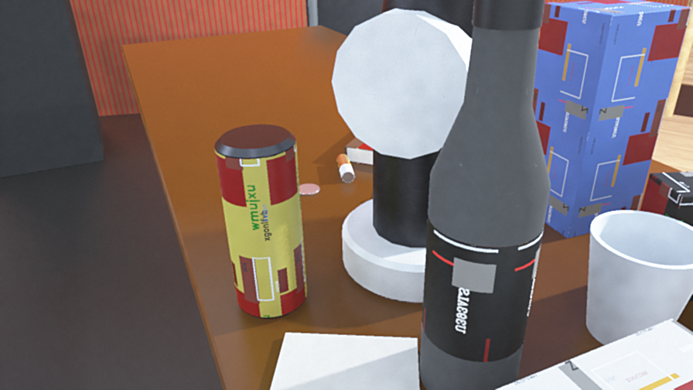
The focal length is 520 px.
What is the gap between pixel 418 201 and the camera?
381 millimetres

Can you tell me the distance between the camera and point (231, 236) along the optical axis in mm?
357

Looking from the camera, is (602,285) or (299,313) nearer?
(602,285)

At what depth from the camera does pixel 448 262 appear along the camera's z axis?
26.9cm

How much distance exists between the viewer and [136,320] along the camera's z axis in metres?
1.480

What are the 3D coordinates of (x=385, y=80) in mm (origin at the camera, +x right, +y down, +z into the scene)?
(25, -73, 334)

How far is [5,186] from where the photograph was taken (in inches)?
90.02

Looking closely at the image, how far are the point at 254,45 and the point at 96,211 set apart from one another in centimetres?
117.8

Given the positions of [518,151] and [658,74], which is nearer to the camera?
[518,151]

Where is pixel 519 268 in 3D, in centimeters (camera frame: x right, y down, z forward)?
(8.7, 3.7, 26.3)

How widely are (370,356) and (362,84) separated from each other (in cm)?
17.8

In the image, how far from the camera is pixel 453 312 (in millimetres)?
280

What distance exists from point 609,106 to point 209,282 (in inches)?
13.84

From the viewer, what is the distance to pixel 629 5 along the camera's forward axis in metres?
0.421

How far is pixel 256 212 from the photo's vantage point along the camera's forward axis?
0.338 m

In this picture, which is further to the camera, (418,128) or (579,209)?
(579,209)

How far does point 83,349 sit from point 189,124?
926 mm

